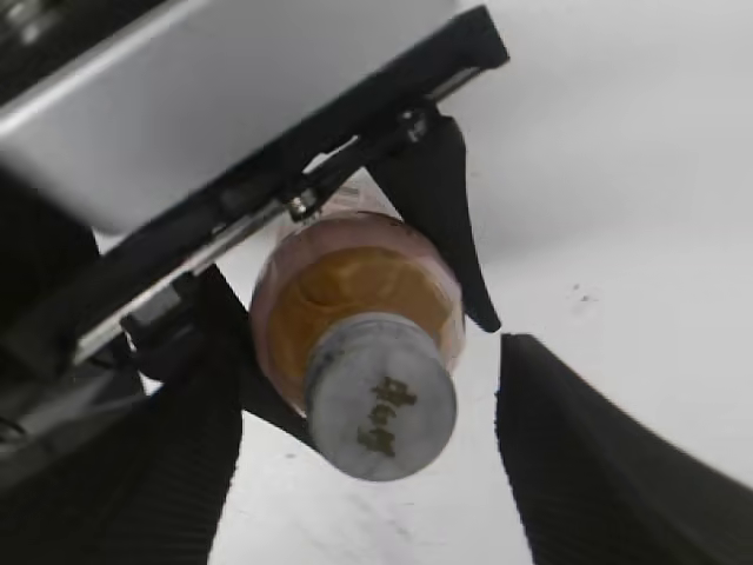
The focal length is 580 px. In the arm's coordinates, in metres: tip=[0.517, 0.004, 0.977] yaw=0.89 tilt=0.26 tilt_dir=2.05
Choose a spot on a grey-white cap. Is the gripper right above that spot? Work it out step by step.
Grey-white cap: pixel (379, 412)
Where the gripper would land: (373, 381)
Gap right in the image ~ 0.000 m
Gap up in the image ~ 0.000 m
Image right, in the arm's axes = (cos(yaw), sin(yaw)) = (cos(0.89), sin(0.89)) = (0.629, 0.777)
Image up, in the arm's axes = (-sin(yaw), cos(yaw)) = (-0.777, 0.629)
Move = gap right * image right + gap up * image up = 0.000 * (0.629, 0.777) + 0.000 * (-0.777, 0.629) = (0.000, 0.000) m
Target = tip + move = (0.517, 0.004) + (0.000, 0.000) = (0.517, 0.004) m
Length of the move = sqrt(0.000**2 + 0.000**2) = 0.000 m
Lined up (within 0.02 m)? 0.000 < 0.02, so yes
